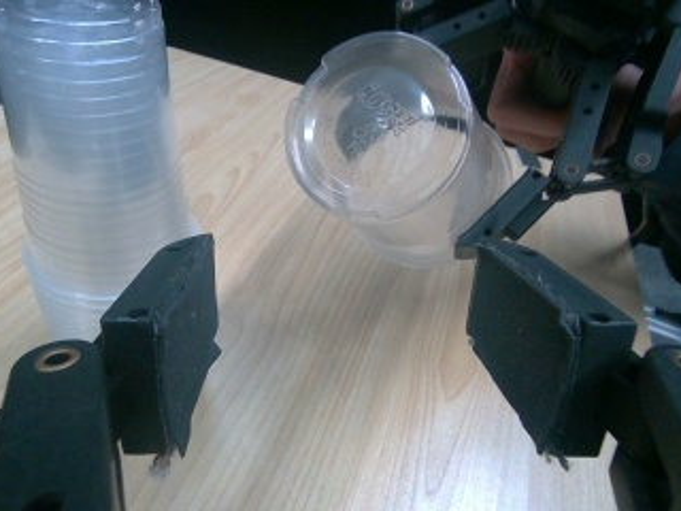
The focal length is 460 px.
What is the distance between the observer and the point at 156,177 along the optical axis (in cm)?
16.0

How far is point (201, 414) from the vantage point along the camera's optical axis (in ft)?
0.769

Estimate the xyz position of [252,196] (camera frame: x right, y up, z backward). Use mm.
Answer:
(-75, 49, -387)

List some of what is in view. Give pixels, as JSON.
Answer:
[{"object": "clear plastic cup", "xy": [394, 128]}]

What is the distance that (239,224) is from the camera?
357 millimetres

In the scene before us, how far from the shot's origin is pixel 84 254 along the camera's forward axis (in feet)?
0.514

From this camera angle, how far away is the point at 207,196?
14.80 inches

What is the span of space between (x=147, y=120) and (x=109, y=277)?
59 millimetres

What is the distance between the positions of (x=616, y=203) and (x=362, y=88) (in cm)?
41.4

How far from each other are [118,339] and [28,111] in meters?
0.103

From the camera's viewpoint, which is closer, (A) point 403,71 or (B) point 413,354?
(A) point 403,71

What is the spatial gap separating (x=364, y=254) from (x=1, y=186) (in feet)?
0.949

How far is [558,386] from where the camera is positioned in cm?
7.9

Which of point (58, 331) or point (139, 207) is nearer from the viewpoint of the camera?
point (139, 207)

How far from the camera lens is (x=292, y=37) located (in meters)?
1.060

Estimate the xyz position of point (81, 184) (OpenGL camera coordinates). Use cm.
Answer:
(-8.5, 2.3, -14.4)

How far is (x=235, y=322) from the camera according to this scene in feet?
0.932

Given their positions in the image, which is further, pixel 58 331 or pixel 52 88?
pixel 58 331
